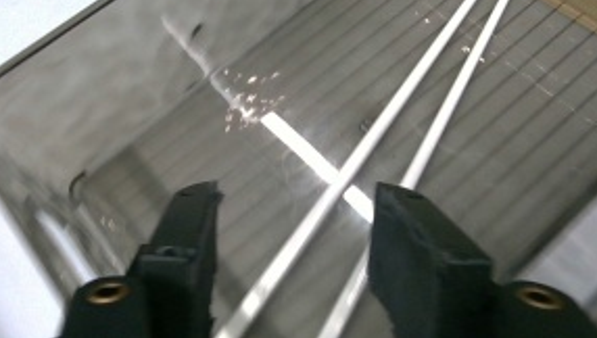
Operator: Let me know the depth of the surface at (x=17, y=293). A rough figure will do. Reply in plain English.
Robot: The surface at (x=17, y=293) lies at roughly 195 mm from the camera.
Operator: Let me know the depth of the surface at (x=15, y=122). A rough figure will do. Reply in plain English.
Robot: The surface at (x=15, y=122) lies at roughly 163 mm from the camera.
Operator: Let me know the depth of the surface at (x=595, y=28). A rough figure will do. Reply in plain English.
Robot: The surface at (x=595, y=28) lies at roughly 231 mm from the camera.
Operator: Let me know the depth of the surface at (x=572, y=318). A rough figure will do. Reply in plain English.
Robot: The surface at (x=572, y=318) lies at roughly 65 mm from the camera.
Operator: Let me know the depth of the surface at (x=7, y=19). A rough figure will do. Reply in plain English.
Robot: The surface at (x=7, y=19) lies at roughly 259 mm from the camera.
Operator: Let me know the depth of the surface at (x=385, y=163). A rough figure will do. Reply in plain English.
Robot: The surface at (x=385, y=163) lies at roughly 209 mm from the camera.
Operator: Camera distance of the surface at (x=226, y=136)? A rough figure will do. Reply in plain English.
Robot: Relative to the camera, the surface at (x=226, y=136) sits at a depth of 219 mm.
